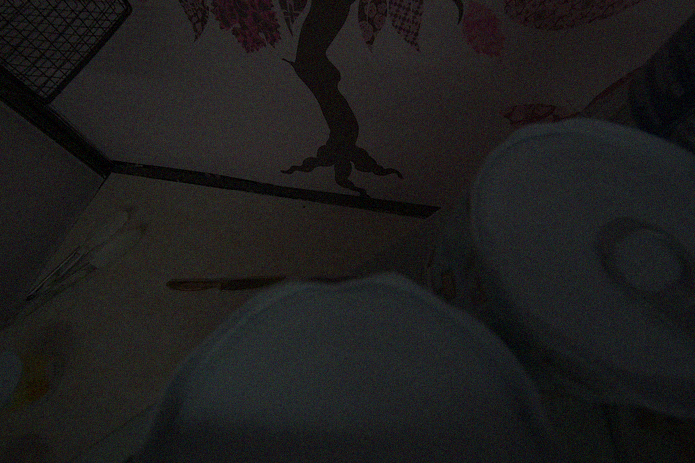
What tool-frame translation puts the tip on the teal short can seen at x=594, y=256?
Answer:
right by 6.4 centimetres, then up by 4.8 centimetres, then back by 0.6 centimetres
